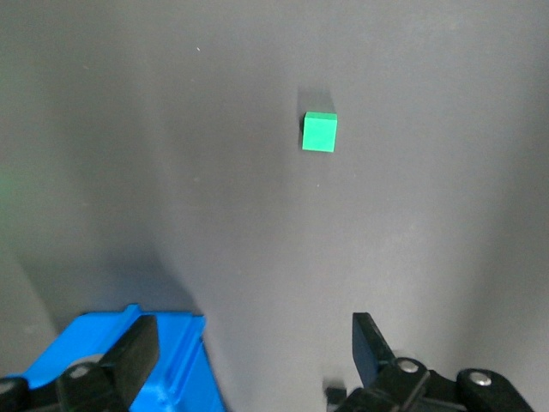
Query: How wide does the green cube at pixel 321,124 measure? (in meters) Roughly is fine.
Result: approx. 0.03 m
